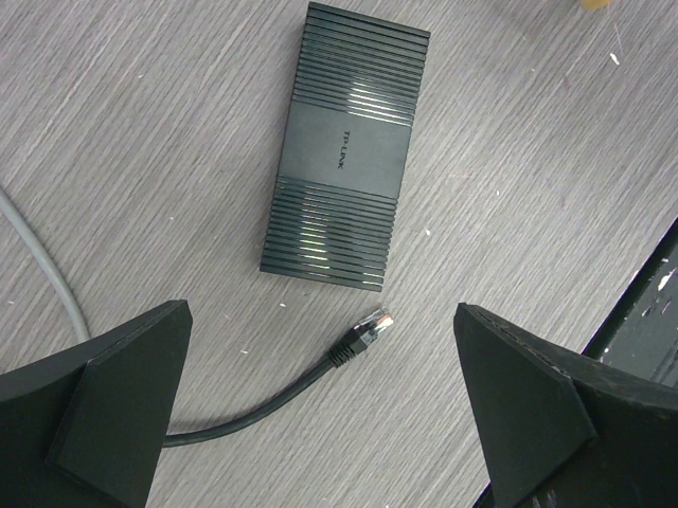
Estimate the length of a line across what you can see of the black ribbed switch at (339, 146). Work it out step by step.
Actual size ≈ 6.3 cm
Edge pixels: (285, 136), (405, 159)
Size in pixels = √((405 − 285)² + (159 − 136)²) = 122 px
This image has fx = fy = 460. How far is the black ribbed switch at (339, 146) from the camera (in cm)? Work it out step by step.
Depth = focal length × actual size ÷ size in pixels = 460 × 6.3 ÷ 122 = 23.8 cm
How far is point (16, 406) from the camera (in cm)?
6.8
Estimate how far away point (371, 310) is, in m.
0.271
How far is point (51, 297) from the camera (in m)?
0.248
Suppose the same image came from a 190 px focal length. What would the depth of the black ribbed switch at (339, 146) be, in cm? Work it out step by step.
Depth = focal length × actual size ÷ size in pixels = 190 × 6.3 ÷ 122 = 9.8 cm
